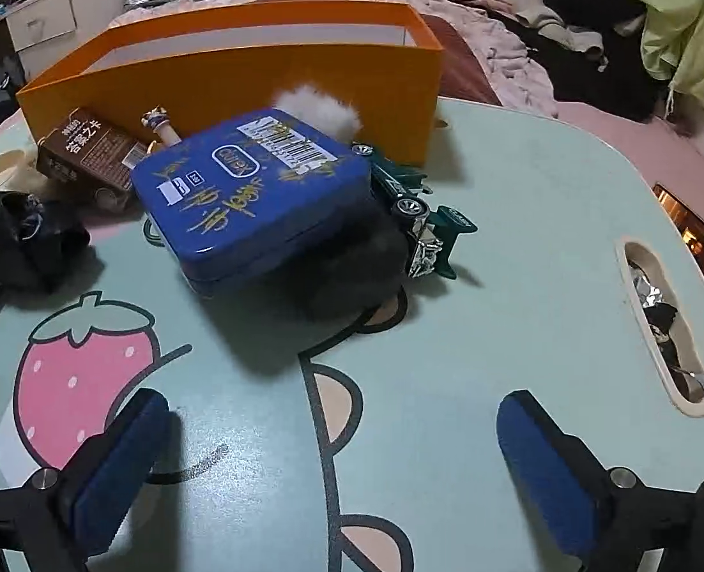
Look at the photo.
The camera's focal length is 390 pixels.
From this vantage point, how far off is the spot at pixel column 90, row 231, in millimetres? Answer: around 159 mm
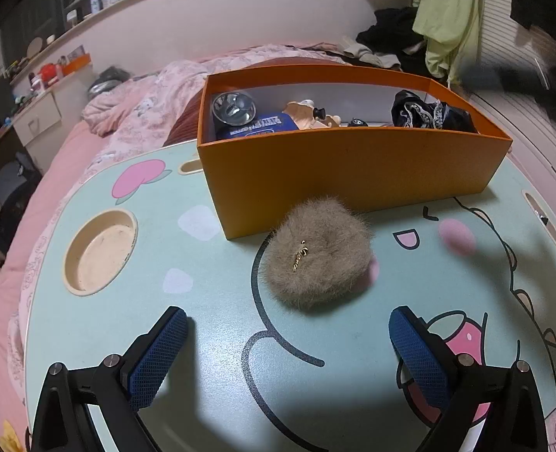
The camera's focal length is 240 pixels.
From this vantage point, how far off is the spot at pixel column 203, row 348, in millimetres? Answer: around 102 mm
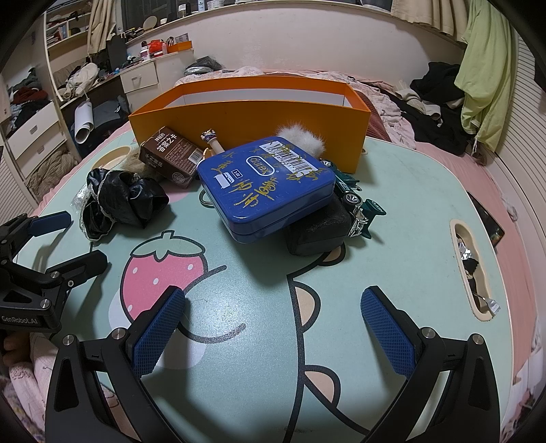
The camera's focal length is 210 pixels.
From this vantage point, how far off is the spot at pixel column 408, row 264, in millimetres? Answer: around 123 mm
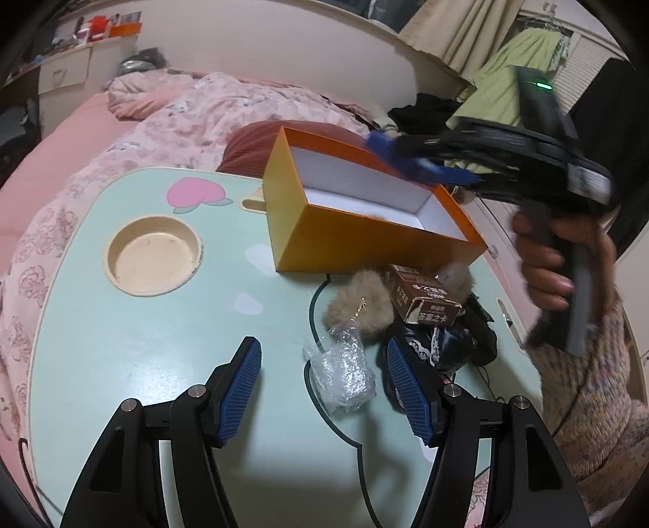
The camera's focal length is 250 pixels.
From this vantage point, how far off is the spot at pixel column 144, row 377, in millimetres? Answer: around 105 mm
